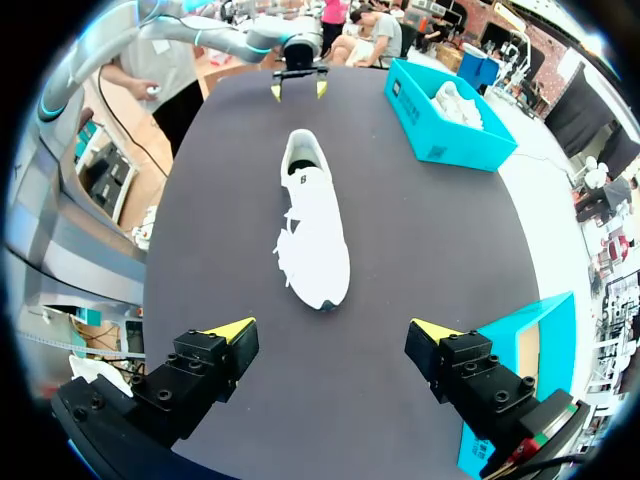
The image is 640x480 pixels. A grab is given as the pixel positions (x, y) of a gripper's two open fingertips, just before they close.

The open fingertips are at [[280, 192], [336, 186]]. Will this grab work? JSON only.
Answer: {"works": true}

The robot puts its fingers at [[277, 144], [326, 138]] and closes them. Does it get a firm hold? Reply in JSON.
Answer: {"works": false, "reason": "slips"}

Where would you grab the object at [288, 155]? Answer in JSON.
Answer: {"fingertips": [[284, 208], [342, 205]]}

